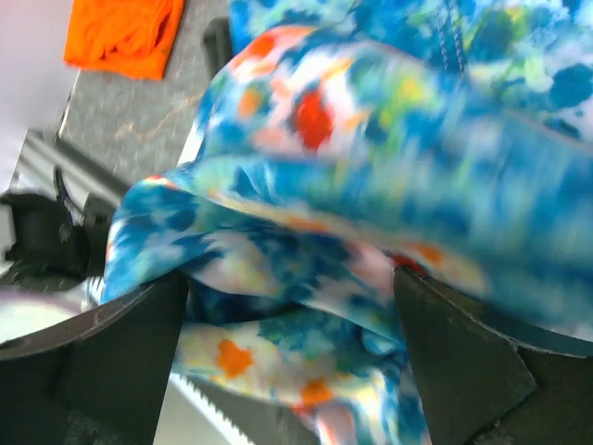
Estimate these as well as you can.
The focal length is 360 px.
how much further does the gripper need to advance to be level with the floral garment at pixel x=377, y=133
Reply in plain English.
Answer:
Roughly 0.2 in ahead of the tips.
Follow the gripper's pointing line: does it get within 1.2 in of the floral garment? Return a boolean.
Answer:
false
